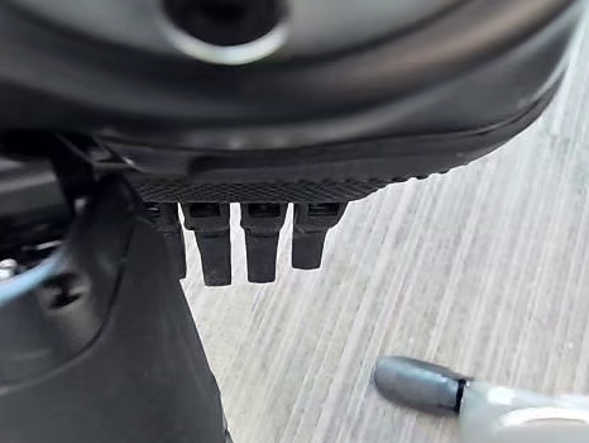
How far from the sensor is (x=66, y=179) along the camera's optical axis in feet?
0.18

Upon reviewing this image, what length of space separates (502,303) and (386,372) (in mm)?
200

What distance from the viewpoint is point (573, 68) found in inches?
27.42

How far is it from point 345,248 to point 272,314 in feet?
0.53

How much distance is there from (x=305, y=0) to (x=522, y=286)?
664mm

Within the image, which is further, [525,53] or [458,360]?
[458,360]

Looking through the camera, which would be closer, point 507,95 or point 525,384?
point 507,95

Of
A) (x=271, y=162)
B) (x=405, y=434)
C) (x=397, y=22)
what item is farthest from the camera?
(x=405, y=434)

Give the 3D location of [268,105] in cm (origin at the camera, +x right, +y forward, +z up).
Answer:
(-0.4, 5.7, 1.7)

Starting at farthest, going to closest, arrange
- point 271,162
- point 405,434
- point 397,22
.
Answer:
point 405,434, point 271,162, point 397,22

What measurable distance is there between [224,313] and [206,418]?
1.867 ft

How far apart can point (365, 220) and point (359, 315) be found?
0.15 m

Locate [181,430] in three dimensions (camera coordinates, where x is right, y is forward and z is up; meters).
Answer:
(-0.021, 0.070, -0.039)

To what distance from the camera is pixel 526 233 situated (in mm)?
627

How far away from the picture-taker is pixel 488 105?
0.07 metres

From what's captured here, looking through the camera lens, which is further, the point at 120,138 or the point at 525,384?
the point at 525,384

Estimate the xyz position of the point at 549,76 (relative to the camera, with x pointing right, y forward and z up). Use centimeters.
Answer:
(4.1, 6.6, 2.3)

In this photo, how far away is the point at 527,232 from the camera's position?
62.7cm

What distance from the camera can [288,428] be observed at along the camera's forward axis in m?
0.58

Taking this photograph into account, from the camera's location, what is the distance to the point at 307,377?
59.6cm

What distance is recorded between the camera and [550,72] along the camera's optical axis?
0.216 feet

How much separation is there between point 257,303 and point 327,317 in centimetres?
11.6

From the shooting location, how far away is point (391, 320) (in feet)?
1.99
